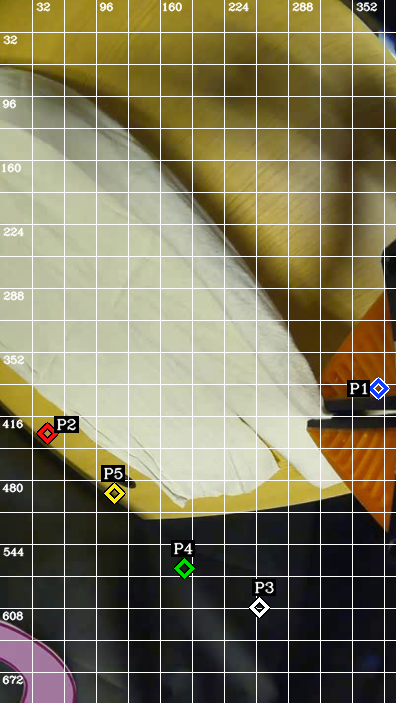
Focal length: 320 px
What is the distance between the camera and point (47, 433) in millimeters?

486 mm.

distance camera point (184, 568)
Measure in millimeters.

529 mm.

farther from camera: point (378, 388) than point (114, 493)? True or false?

False.

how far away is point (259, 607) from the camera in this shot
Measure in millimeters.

522 mm.

